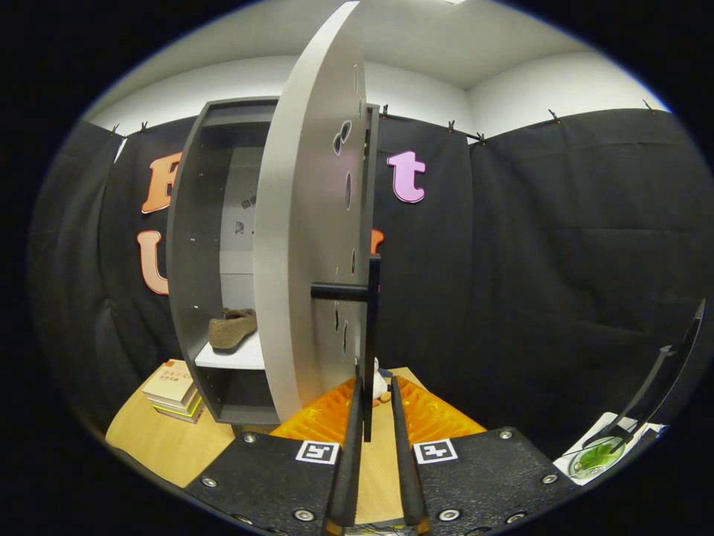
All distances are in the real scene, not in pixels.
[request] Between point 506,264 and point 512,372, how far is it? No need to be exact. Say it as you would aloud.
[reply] Five hundred seventy-one millimetres
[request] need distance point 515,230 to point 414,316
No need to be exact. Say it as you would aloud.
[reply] Six hundred forty-seven millimetres
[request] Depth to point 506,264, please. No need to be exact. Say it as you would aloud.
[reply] Nine hundred forty-seven millimetres
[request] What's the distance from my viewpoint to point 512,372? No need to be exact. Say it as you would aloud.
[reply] Eight hundred thirty-six millimetres
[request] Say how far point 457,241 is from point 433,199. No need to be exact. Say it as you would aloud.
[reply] Two hundred fifty-nine millimetres
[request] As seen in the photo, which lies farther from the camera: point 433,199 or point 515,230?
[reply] Point 433,199
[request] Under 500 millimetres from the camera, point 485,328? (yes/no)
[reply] No
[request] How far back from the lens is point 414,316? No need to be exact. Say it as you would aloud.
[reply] One thousand seventy-two millimetres
